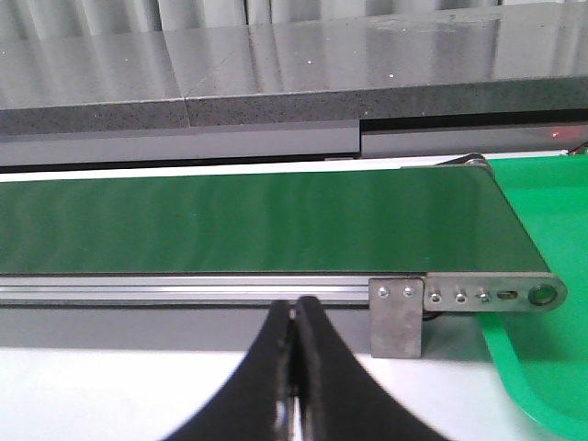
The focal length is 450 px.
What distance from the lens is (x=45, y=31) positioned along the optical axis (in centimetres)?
119.9

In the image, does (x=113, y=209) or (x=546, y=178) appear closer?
(x=113, y=209)

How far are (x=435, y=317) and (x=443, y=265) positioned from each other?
1.97 inches

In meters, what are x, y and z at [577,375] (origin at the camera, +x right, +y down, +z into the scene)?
(0.180, 0.104, 0.287)

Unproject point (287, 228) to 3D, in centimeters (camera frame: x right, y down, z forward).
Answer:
(-0.3, 1.4, 34.0)

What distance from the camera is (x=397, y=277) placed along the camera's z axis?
283 mm

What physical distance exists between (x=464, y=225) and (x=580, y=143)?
36.0cm

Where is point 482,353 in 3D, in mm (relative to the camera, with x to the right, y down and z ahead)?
(131, 98, 312)

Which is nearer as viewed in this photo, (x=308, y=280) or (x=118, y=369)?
(x=308, y=280)

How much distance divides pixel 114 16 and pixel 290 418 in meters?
1.291

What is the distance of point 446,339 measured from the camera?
325 millimetres

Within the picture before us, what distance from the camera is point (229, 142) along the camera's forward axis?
612mm

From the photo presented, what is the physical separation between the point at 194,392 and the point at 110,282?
0.306 feet

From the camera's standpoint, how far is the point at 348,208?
0.357 m

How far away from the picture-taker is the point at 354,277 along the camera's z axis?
0.946 feet

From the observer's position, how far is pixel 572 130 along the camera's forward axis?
566 mm

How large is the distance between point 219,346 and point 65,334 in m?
0.127

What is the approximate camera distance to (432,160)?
1.914 ft

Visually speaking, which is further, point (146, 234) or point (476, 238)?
point (146, 234)

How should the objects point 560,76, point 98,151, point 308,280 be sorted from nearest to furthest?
1. point 308,280
2. point 560,76
3. point 98,151

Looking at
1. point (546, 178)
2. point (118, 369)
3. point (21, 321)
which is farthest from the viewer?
point (546, 178)

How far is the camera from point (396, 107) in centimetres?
55.4

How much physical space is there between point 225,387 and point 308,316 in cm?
2.9
